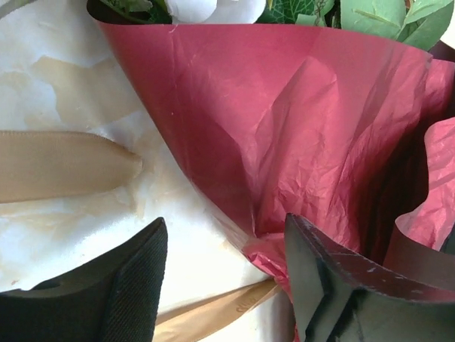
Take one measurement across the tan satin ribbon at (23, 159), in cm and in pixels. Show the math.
Real size: about 2.6 cm
Edge pixels: (23, 131), (23, 200)
Size in the image = 200 - 131 = 69 px
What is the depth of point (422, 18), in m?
0.178
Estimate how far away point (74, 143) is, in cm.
13.2
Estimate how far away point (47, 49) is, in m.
0.119
